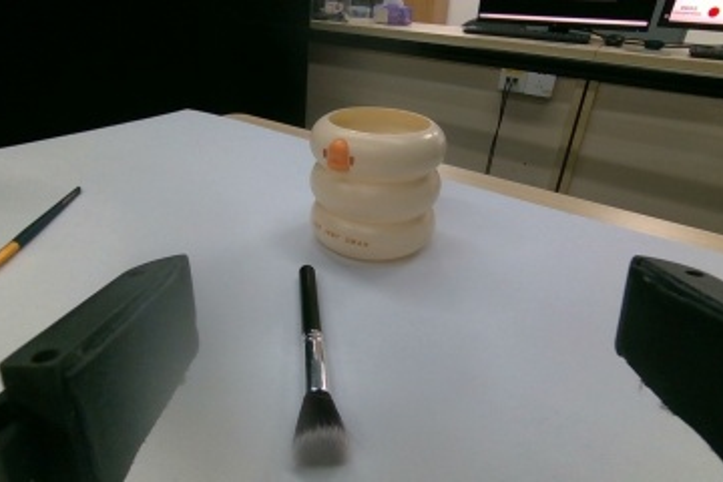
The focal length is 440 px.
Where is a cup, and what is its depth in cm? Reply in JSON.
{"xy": [378, 145], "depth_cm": 29.0}
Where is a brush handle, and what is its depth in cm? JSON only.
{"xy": [312, 336], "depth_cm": 24.9}
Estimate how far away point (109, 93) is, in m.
0.98
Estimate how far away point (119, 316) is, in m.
0.07
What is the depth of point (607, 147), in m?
1.37
